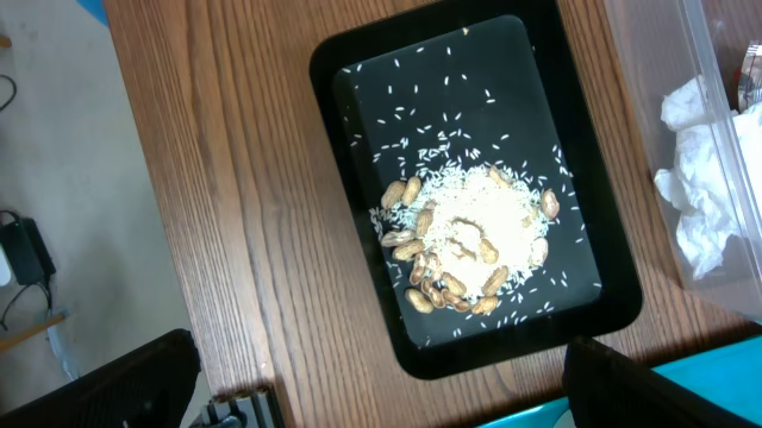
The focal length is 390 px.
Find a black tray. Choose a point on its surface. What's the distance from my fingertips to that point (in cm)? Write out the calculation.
Where the fingertips would meet: at (378, 351), depth ≈ 9.5 cm
Black tray: at (536, 90), depth ≈ 31.5 cm
Ahead = object depth - fingertip depth = 31.5 - 9.5 = 22.0 cm
Right of the fingertips ≈ 12.7 cm
Down from the fingertips ≈ -13.5 cm
Straight-line distance = √(ahead² + right² + down²) = √(22.0² + 12.7² + (-13.5)²) = 28.8 cm
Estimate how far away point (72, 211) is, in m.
1.20
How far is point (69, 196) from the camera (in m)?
1.20
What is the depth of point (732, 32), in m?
0.30
